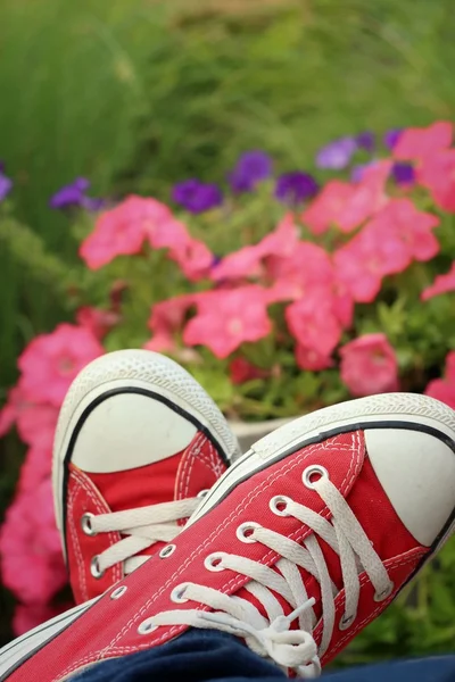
Depth reading at the white rubber sole at (143, 380)? Reply in plain English.
Answer:
The white rubber sole at (143, 380) appears at a camera distance of 77.0 cm.
the camera and the white rubber toe cap at (130, 434) less than 140 cm apart? (yes/no)
Answer:
Yes
Range to pixel (439, 507)? Reply in plain English.
Answer:
From the lens, pixel (439, 507) is about 70.2 cm away.
what depth is pixel (109, 231) at
Reply in plain English.
Answer:
From where the picture was taken, pixel (109, 231) is about 90.7 cm away.
what is distance of the red sneaker at (131, 464) to the camera
Reply in plain English.
Answer:
The camera is separated from the red sneaker at (131, 464) by 77.4 cm.
Which is closer to where the photo was taken from, pixel (38, 414) or pixel (358, 497)? Reply in plain English.
Answer:
The nearer to the camera, of pixel (38, 414) and pixel (358, 497), is pixel (358, 497).
